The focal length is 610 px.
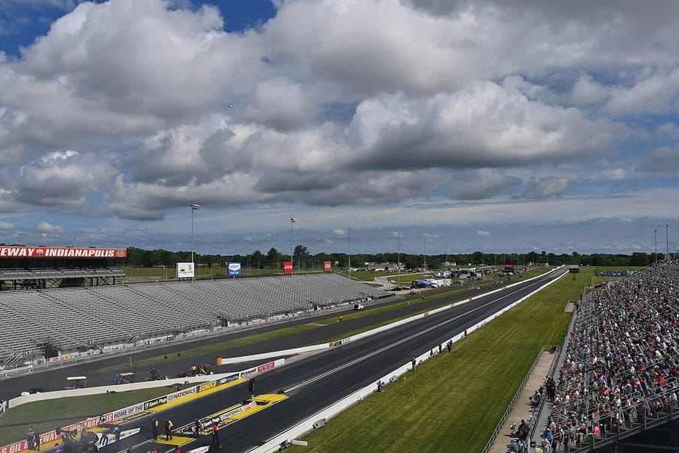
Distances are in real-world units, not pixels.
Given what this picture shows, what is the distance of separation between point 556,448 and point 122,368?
33434 millimetres

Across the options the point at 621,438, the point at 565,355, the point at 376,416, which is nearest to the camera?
the point at 621,438

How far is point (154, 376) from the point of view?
42.5 meters

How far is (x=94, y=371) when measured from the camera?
4545 centimetres

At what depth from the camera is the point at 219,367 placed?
48.3 m

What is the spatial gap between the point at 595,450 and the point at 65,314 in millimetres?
50611

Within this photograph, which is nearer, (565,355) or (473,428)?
(473,428)

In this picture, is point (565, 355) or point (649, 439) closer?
point (649, 439)

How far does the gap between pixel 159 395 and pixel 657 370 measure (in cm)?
2839

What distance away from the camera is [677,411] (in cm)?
2350

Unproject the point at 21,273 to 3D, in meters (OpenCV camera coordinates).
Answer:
(-34.49, 5.11, 65.51)

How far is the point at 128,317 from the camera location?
214ft

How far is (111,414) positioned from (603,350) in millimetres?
30652

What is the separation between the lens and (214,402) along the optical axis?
3805 centimetres

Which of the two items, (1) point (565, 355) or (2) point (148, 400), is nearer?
(2) point (148, 400)

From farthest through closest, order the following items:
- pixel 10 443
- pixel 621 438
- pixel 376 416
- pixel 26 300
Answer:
pixel 26 300, pixel 376 416, pixel 10 443, pixel 621 438

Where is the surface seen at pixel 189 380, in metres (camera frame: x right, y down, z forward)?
(-10.44, 10.68, 42.08)

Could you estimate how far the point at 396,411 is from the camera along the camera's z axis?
118 feet

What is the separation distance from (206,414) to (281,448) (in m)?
7.79

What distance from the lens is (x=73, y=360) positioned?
49.8 m

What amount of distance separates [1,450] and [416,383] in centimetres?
2648

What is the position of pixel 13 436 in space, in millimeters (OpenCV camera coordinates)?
(-15888, 10242, 29338)

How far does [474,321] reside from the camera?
262 ft
